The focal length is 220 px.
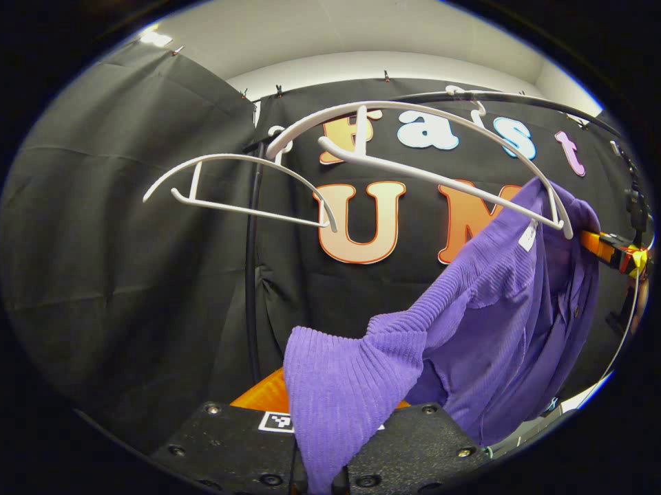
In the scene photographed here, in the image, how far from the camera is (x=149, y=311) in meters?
0.41

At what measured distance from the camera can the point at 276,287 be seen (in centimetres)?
82.3

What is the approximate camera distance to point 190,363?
494 mm

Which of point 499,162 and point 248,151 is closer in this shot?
point 248,151

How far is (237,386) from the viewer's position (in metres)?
0.62

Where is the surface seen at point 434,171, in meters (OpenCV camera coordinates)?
(0.349, -0.288, 0.638)

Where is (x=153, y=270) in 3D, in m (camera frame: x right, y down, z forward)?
(-0.456, 0.066, 0.433)

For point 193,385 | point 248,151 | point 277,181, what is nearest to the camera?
point 248,151

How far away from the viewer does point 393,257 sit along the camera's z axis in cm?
70.0

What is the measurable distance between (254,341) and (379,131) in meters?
0.82

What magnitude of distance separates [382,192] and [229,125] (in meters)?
0.70

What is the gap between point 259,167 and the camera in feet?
1.18

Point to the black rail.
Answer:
[544,102]

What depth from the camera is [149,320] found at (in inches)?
15.83

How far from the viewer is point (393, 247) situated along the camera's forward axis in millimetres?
698

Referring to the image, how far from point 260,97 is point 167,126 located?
0.70 metres

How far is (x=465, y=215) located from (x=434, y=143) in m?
0.31

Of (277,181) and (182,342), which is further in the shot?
(277,181)

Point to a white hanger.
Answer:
(434, 152)
